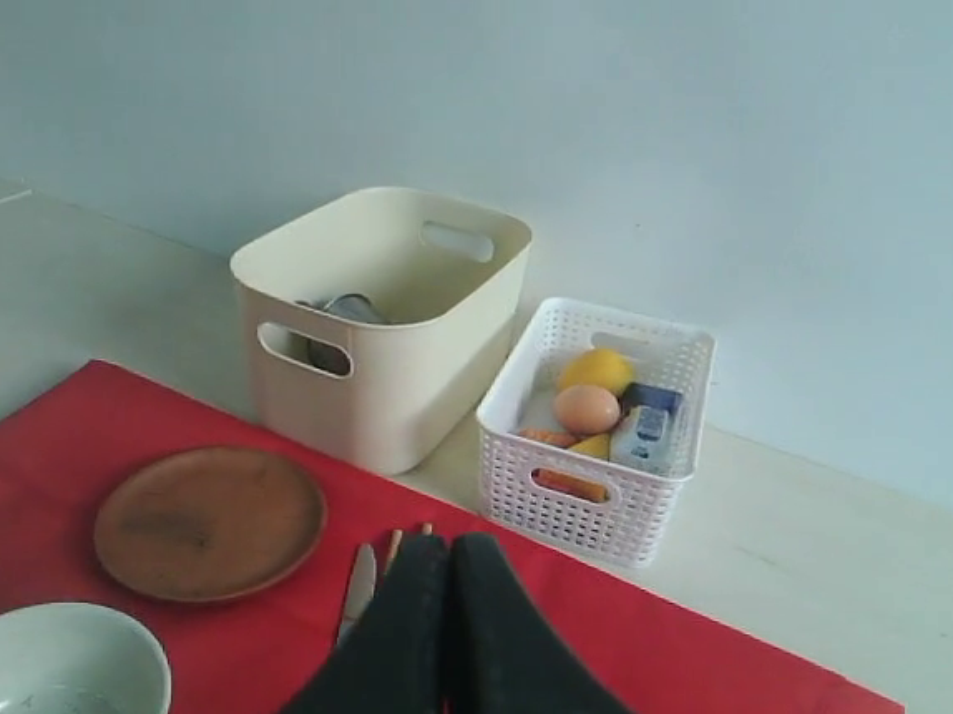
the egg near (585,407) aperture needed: 5.3 centimeters
